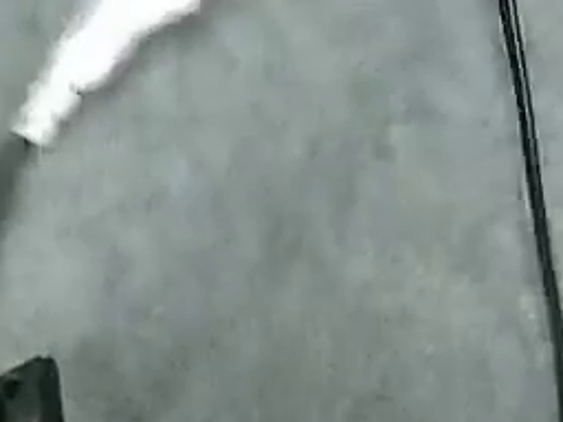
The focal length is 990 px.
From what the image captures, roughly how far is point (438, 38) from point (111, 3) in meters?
0.102

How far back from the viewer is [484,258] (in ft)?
0.920

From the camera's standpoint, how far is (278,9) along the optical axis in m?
0.246

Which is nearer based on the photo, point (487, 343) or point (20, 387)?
point (20, 387)

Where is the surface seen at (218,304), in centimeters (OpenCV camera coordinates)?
(-1.5, 2.2, 23.5)

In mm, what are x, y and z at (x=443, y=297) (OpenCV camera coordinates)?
(43, 23, 272)

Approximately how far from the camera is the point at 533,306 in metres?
0.290

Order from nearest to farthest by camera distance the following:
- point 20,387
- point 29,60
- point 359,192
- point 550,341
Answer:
point 20,387 → point 29,60 → point 359,192 → point 550,341

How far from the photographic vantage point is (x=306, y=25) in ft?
0.821

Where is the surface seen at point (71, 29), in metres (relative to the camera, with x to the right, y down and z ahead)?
(-0.046, -0.040, 0.216)

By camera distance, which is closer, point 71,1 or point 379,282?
point 71,1

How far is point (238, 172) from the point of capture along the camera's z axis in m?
0.239

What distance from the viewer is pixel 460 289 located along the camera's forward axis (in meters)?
0.276

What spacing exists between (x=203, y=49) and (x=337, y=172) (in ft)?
0.156

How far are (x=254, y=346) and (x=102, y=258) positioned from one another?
1.78 inches

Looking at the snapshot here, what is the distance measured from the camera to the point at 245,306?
0.239m

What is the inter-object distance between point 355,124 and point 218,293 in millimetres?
58

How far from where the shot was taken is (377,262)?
0.261 m

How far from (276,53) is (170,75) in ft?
0.098

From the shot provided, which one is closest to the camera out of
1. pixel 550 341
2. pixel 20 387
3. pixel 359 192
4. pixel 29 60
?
pixel 20 387

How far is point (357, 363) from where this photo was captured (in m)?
0.257

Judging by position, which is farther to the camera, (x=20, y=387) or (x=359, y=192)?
(x=359, y=192)
